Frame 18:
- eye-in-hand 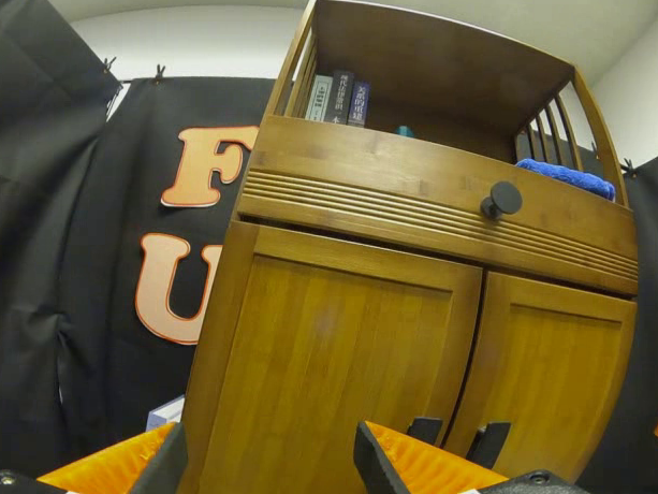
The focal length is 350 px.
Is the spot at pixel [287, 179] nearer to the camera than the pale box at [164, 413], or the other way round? The spot at pixel [287, 179].
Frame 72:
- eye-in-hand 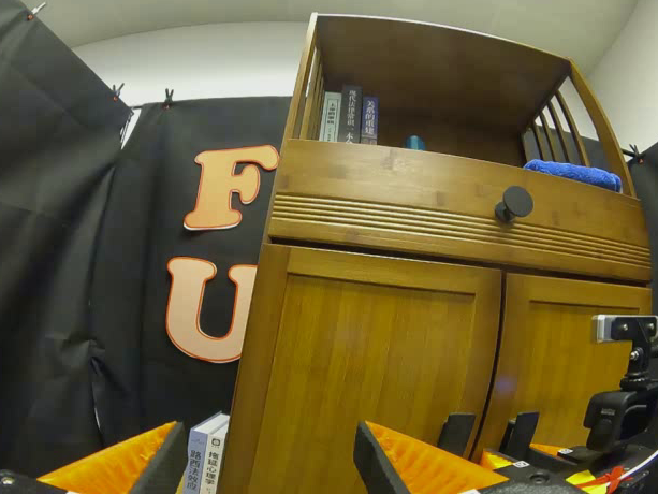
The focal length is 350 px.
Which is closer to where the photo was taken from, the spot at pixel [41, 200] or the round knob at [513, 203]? The round knob at [513, 203].
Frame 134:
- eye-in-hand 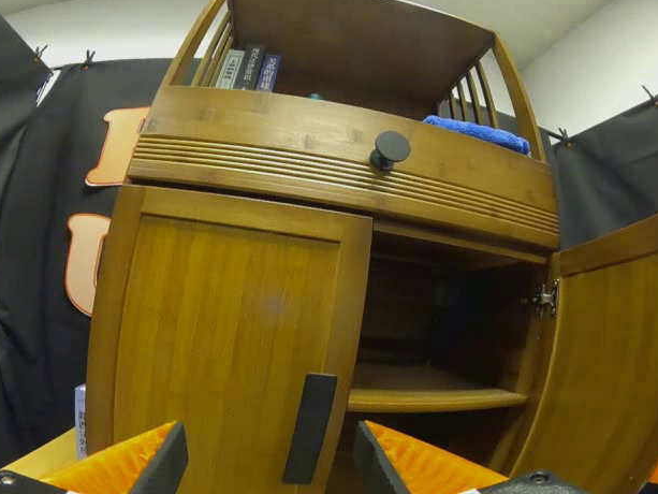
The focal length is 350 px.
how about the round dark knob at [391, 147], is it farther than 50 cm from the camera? No.
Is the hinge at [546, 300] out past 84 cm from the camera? No.
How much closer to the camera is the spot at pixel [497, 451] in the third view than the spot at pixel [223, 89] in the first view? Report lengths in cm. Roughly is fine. 59 cm.
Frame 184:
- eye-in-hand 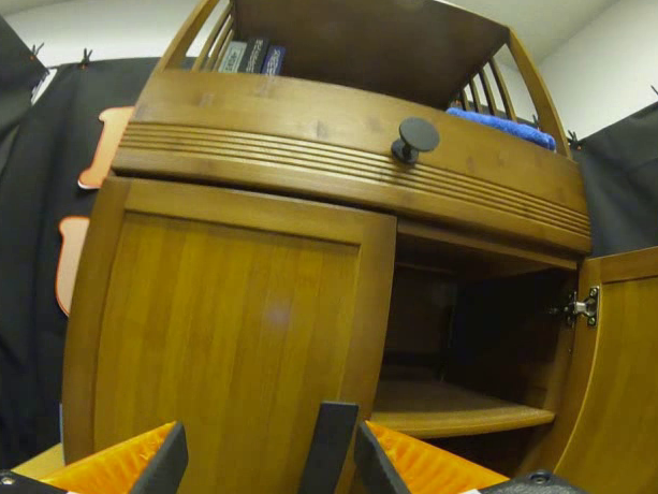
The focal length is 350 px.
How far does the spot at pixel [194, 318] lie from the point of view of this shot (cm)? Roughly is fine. 25 cm.
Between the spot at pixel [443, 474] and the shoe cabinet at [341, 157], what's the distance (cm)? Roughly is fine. 29 cm.
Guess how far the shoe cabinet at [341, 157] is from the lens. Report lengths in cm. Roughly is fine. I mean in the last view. 31 cm.
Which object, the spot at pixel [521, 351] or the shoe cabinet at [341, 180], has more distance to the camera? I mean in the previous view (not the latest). The spot at pixel [521, 351].
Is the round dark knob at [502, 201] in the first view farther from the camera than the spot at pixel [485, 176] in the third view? No.
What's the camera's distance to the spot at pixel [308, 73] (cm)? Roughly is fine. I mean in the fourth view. 78 cm.
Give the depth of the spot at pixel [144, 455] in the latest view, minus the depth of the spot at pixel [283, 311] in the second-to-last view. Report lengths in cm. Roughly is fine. -23 cm.
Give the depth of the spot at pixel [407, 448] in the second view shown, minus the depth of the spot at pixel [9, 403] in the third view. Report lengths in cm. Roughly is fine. -41 cm.
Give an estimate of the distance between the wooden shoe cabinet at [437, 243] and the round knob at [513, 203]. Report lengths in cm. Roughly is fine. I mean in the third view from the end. 10 cm.
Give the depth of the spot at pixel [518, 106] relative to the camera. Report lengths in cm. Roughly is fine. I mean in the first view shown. 72 cm.
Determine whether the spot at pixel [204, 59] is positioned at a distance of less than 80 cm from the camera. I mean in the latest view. Yes.
